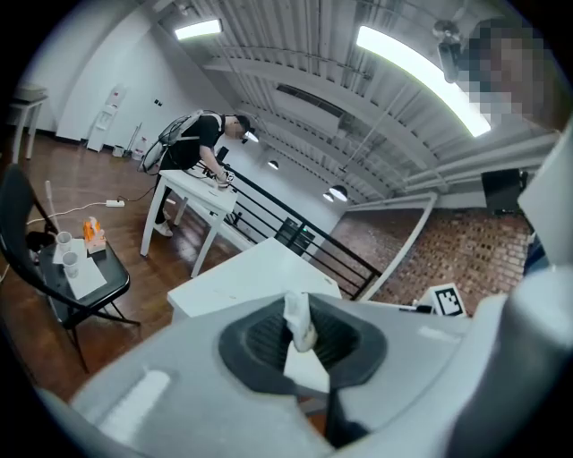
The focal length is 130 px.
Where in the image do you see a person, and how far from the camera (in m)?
[201, 141], 0.90 metres
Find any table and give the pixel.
[260, 274]
